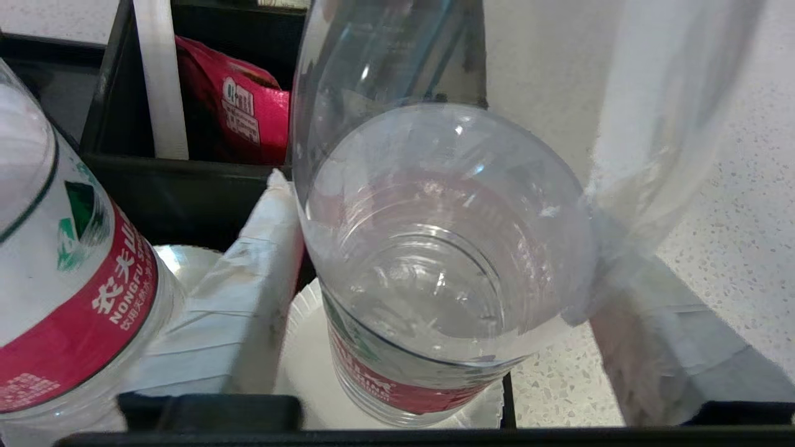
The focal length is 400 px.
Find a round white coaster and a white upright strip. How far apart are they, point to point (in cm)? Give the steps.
Round white coaster: pixel (304, 367), depth ≈ 17.4 cm
White upright strip: pixel (161, 81), depth ≈ 17.8 cm
Gap in the image plane ≈ 14.2 cm
Depth gap = 17.8 − 17.4 = 0.4 cm
Total distance = √(gap in the image plane² + depth gap²) = √(14.2² + 0.4²) = 14.2 cm
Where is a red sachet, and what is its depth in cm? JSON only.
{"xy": [248, 117], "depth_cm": 18.1}
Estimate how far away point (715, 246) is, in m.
0.260
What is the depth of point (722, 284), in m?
0.245
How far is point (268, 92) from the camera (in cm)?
16.8
